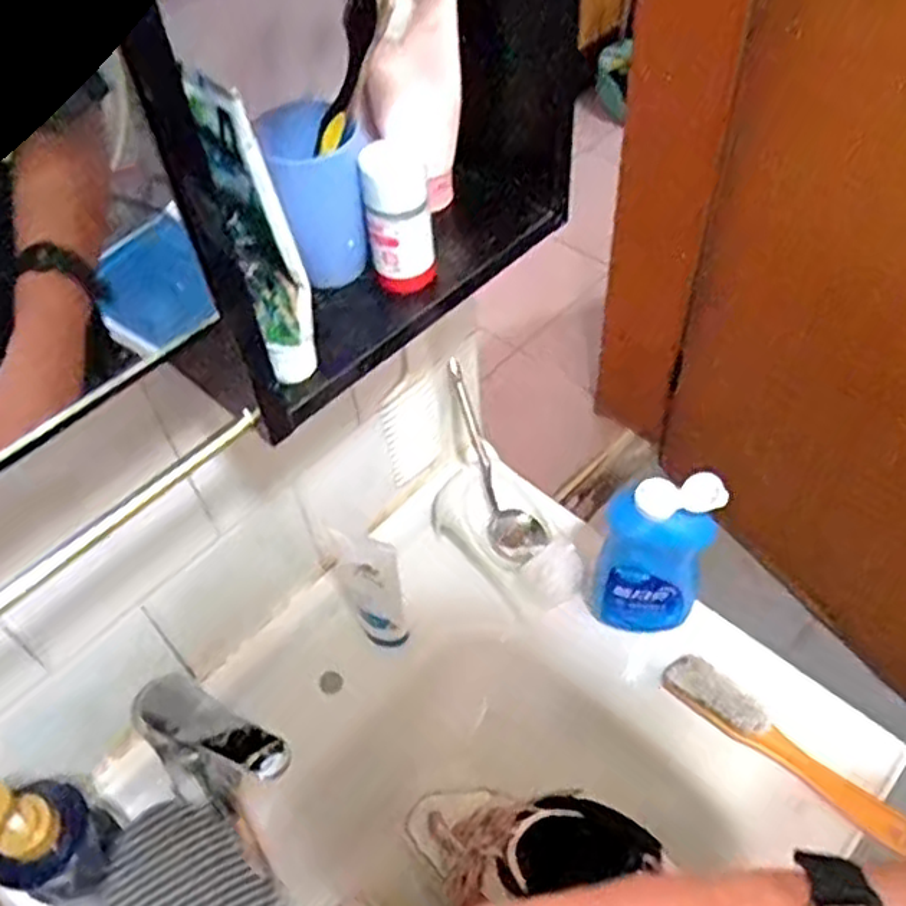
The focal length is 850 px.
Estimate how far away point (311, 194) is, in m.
0.46
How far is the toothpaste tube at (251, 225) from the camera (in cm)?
40.3
